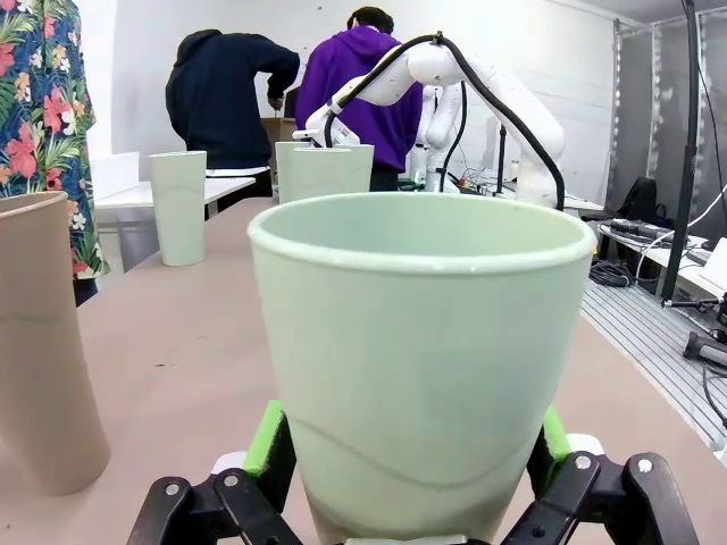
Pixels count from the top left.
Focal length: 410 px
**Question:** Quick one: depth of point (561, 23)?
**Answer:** Point (561, 23) sits about 310.8 centimeters away.

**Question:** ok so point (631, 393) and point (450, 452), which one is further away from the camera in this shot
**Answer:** Point (631, 393) is further away.

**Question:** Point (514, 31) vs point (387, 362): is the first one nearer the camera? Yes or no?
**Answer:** No.

